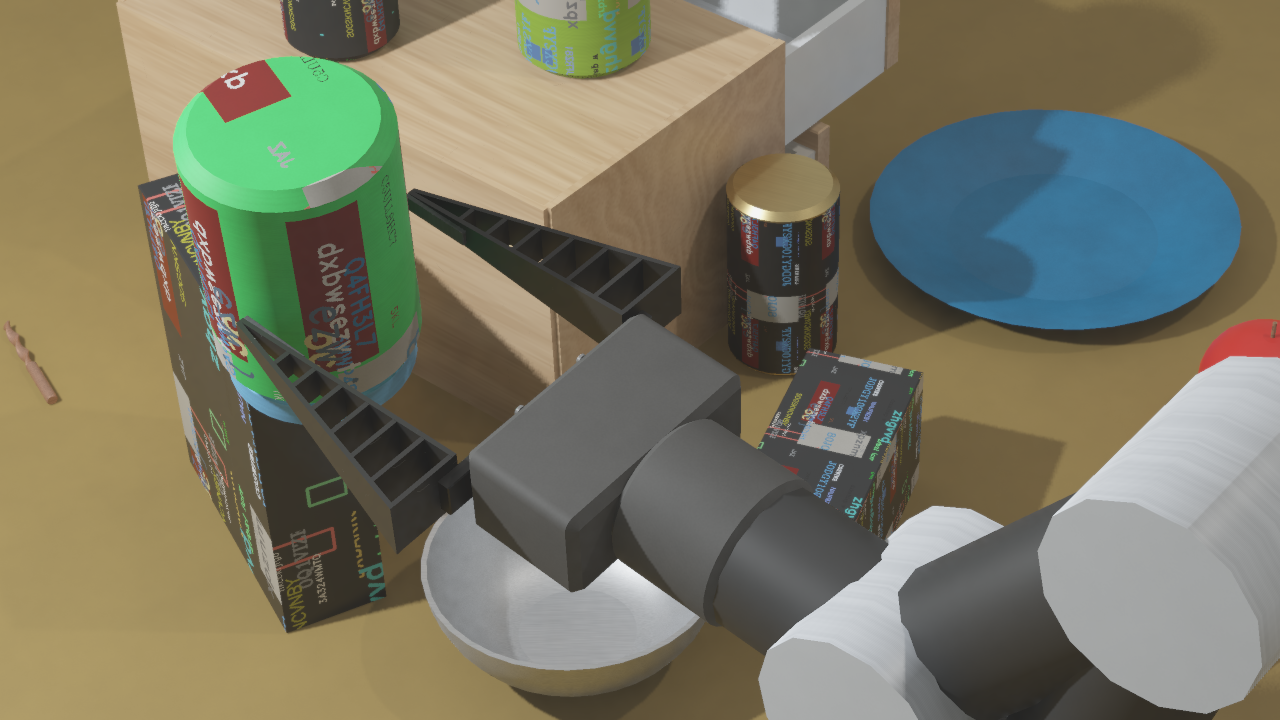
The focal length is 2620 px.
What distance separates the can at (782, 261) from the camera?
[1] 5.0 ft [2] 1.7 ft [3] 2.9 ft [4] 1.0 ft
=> 1
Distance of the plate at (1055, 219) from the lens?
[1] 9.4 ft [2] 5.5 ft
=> 2
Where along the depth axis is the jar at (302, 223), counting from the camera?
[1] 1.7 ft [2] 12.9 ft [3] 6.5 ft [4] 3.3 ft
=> 4
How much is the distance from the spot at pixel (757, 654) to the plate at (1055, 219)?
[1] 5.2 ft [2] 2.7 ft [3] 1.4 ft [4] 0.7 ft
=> 3
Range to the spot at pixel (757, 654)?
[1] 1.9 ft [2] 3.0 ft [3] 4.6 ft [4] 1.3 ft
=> 3
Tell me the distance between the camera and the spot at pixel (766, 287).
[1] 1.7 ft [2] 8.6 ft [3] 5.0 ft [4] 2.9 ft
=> 3
